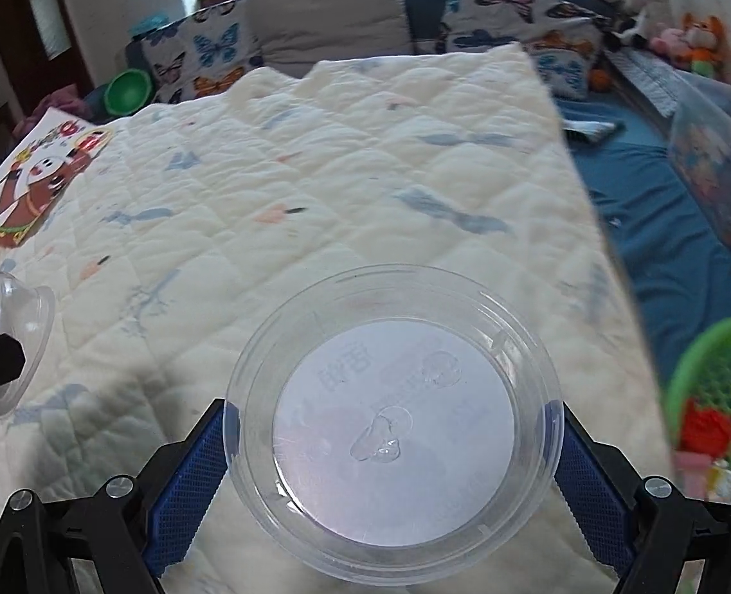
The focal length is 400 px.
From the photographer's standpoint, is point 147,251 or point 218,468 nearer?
point 218,468

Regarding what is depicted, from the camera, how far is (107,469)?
0.574 feet

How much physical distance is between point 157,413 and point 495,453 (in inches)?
7.14

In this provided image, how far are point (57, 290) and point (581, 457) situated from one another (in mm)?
398

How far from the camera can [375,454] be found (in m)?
0.105

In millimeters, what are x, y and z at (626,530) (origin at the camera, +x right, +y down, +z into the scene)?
(52, 48, 57)

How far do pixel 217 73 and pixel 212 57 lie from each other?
81 millimetres

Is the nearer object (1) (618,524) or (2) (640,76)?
(1) (618,524)

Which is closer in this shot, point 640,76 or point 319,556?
point 319,556

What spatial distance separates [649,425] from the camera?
5.96 inches

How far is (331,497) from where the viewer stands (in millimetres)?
102

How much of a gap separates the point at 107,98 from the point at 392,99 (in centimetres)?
178.1

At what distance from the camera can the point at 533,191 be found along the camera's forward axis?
269 millimetres

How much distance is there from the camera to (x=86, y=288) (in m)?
0.276

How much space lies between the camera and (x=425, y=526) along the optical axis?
96 millimetres

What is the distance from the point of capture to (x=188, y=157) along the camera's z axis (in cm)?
38.6

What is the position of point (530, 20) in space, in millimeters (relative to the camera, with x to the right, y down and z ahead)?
(563, -974, 1056)
